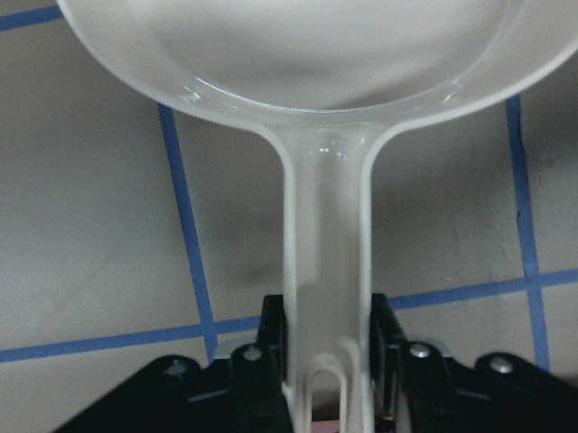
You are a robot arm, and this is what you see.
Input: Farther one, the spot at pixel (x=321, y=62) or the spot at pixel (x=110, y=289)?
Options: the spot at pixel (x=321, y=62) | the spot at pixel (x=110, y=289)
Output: the spot at pixel (x=110, y=289)
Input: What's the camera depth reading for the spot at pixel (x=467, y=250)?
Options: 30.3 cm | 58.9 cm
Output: 30.3 cm
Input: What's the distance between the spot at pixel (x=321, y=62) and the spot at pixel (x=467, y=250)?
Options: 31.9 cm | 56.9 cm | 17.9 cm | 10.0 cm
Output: 17.9 cm
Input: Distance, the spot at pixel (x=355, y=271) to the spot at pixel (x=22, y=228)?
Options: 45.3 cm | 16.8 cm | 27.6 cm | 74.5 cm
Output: 27.6 cm
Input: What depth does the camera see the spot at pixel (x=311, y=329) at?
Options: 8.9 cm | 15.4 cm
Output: 15.4 cm
